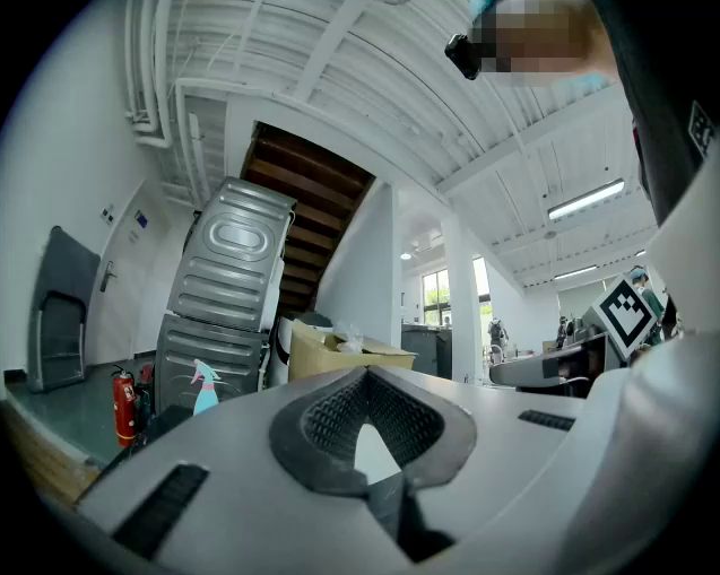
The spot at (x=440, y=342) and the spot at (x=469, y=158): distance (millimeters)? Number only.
1970
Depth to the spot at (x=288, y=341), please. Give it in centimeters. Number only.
138.1
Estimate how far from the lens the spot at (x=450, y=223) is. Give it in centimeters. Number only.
188.3
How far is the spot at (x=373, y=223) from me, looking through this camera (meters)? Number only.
1.717
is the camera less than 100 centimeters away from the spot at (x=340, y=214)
no
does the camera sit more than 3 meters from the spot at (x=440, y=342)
no
